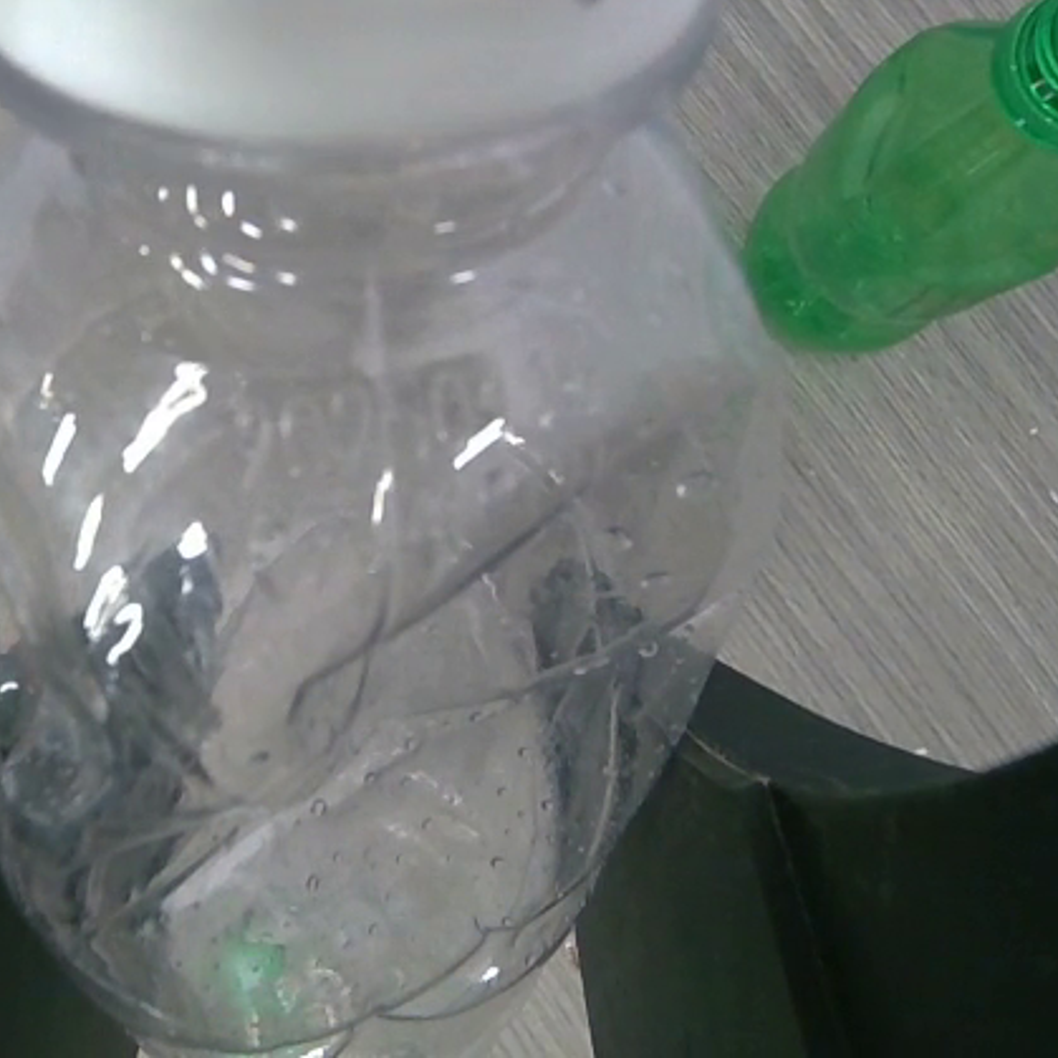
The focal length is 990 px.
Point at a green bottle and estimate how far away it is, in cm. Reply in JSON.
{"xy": [965, 175], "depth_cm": 19.7}
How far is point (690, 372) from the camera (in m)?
0.34
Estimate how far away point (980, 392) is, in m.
0.31
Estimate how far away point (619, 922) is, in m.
0.10
